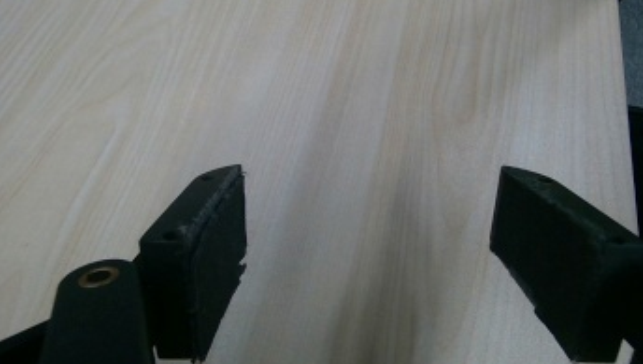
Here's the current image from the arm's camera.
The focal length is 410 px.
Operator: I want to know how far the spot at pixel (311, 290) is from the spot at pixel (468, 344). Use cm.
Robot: 5.9 cm
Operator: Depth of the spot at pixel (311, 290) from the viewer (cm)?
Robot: Estimated at 15.6 cm.
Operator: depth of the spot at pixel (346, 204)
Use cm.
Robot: It's roughly 16.8 cm from the lens.
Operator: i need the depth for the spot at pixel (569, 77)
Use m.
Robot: Roughly 0.181 m.
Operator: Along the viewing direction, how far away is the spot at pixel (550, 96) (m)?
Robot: Its depth is about 0.179 m.
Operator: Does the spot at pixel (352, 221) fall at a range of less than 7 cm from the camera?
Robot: no
